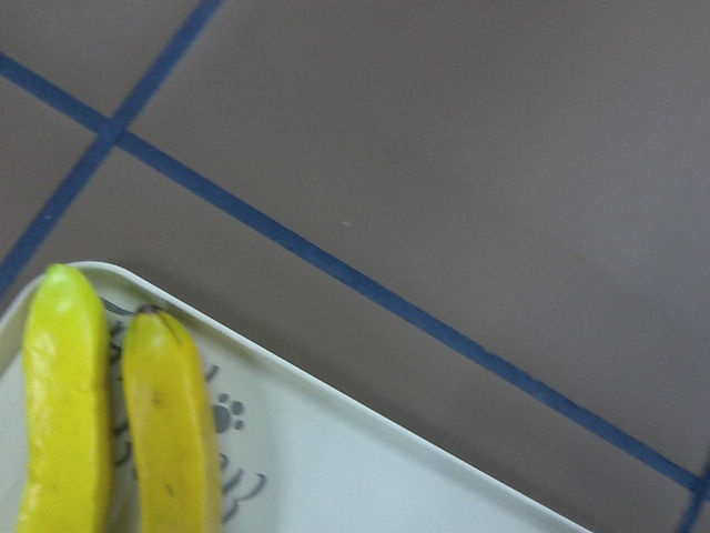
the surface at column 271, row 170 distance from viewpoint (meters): 0.275
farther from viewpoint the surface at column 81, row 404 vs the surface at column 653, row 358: surface at column 653, row 358
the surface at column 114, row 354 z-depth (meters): 0.245
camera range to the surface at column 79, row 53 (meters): 0.262
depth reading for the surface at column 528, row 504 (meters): 0.278
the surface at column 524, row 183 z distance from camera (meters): 0.303
